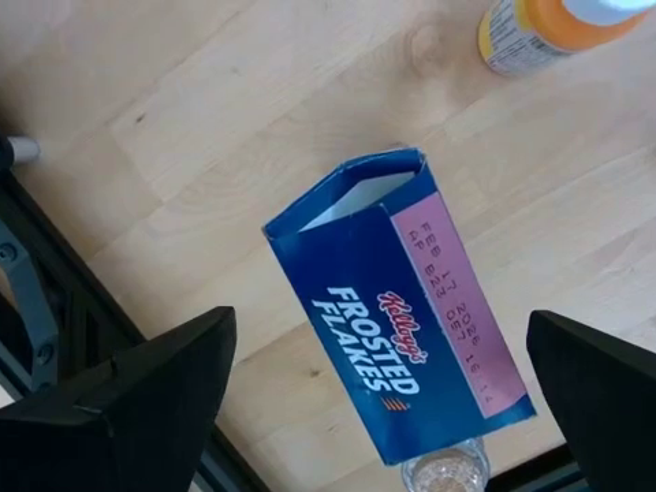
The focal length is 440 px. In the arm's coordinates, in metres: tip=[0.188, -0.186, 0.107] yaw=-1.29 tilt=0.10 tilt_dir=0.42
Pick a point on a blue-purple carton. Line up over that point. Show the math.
Blue-purple carton: at (397, 328)
Where the gripper would land: (379, 327)
Offset right in the image ≈ 0.003 m
Offset up in the image ≈ 0.003 m
Image right, in the arm's axes = (cos(yaw), sin(yaw)) = (cos(-1.29), sin(-1.29)) = (0.277, -0.961)
Image up, in the arm's axes = (-sin(yaw), cos(yaw)) = (0.961, 0.277)
Move = offset right * image right + offset up * image up = 0.003 * (0.277, -0.961) + 0.003 * (0.961, 0.277) = (0.004, -0.002) m
New position = tip + move = (0.188, -0.186) + (0.004, -0.002) = (0.192, -0.188) m
Distance to move = sqrt(0.004^2 + (-0.002)^2) = 0.004 m
Lined up before the move (within 0.02 m)? 0.004 < 0.02, so yes
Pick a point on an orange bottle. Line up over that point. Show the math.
Orange bottle: at (540, 28)
Where the gripper would land: (379, 327)
Offset right in the image ≈ 0.049 m
Offset up in the image ≈ 0.077 m
Image right, in the arm's axes = (cos(yaw), sin(yaw)) = (cos(-1.29), sin(-1.29)) = (0.277, -0.961)
Image up, in the arm's axes = (-sin(yaw), cos(yaw)) = (0.961, 0.277)
Move = offset right * image right + offset up * image up = 0.049 * (0.277, -0.961) + 0.077 * (0.961, 0.277) = (0.088, -0.026) m
New position = tip + move = (0.188, -0.186) + (0.088, -0.026) = (0.276, -0.212) m
Distance to move = sqrt(0.088^2 + (-0.026)^2) = 0.092 m
Lined up before the move (within 0.02 m)? 0.092 >= 0.02, so no
